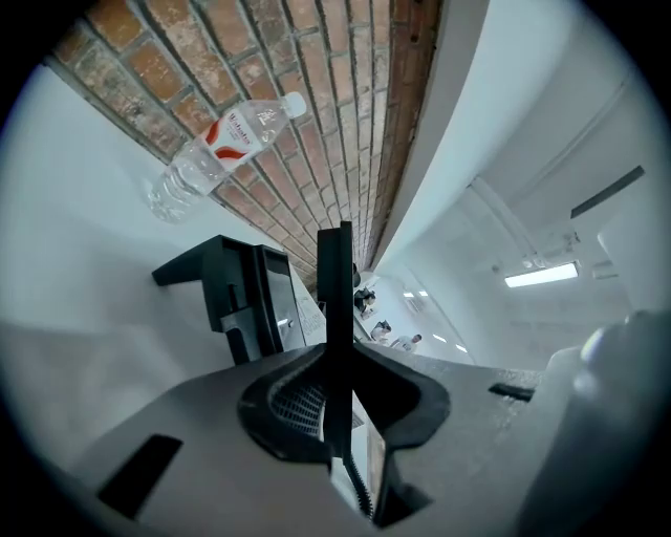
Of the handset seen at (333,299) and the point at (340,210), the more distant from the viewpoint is the point at (340,210).
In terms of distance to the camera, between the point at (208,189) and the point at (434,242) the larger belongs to the point at (434,242).
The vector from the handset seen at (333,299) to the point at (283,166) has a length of 408 mm.
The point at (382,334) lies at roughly 3766 mm from the camera.
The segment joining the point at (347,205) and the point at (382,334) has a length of 3801 mm.
